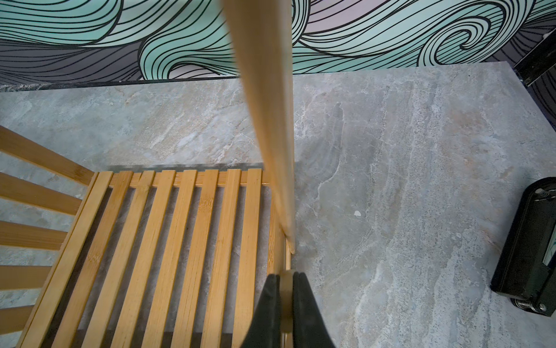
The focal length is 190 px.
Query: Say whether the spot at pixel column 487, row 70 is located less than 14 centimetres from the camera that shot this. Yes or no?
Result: No.
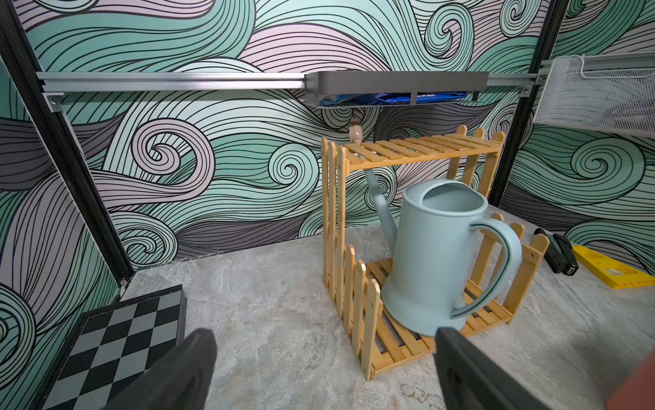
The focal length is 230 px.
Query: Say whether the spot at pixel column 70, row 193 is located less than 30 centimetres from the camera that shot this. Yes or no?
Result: No.
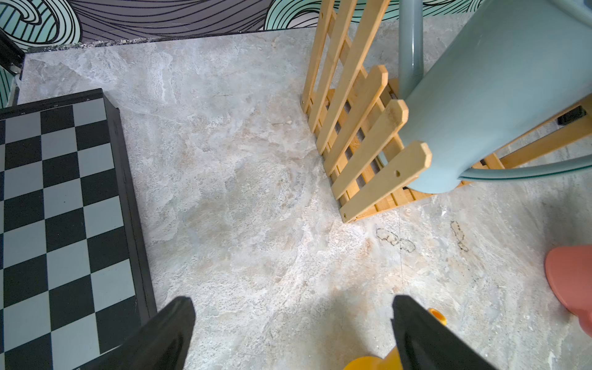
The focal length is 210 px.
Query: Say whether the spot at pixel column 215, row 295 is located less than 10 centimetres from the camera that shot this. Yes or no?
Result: No.
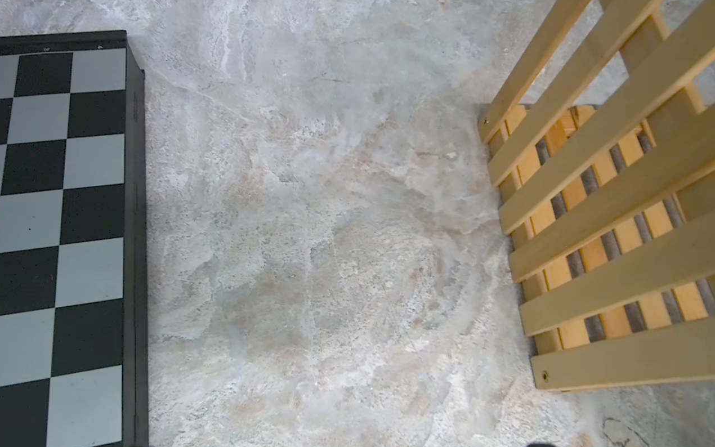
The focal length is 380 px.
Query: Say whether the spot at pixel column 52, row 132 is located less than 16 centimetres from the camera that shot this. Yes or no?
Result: No.
